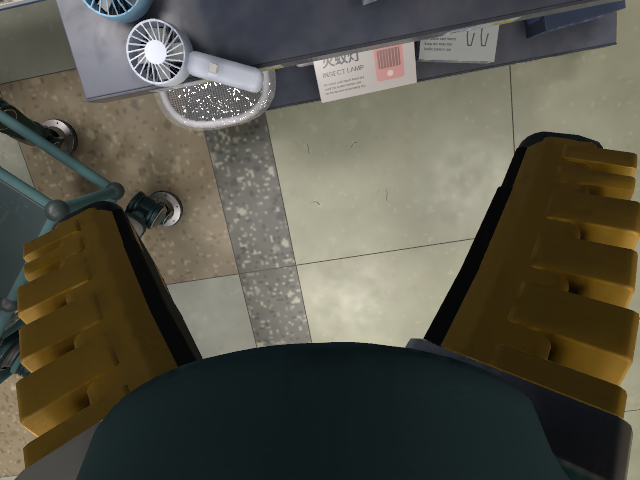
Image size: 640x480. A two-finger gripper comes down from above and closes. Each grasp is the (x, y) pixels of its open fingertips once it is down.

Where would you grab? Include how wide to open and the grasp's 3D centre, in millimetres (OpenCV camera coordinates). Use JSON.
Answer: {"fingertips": [[182, 18], [187, 92]], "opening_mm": 88, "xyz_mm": [-173, -236, 552]}

